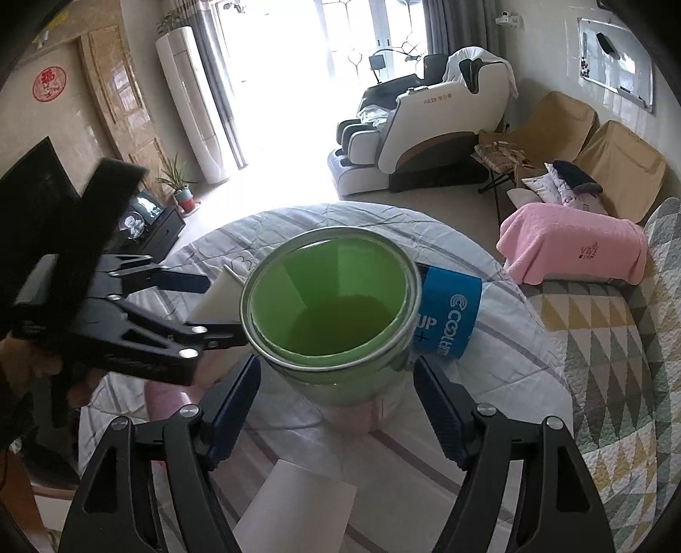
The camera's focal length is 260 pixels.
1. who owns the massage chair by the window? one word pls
Unknown
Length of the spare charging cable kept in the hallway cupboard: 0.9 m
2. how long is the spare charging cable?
0.9 m
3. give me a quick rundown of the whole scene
A living room seen from a gripper camera, with black jaws around a green-lined container above a cloth-covered round table. Another black gripper held by a hand is on the left, and a blue cylinder lies on the table. Behind are a massage chair near a bright window, tan folding-style seats and a sofa with a triangle-pattern cover.
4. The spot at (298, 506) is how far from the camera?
4.0 inches
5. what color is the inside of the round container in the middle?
The inside of the container is green.
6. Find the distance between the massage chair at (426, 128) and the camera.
49.6 inches
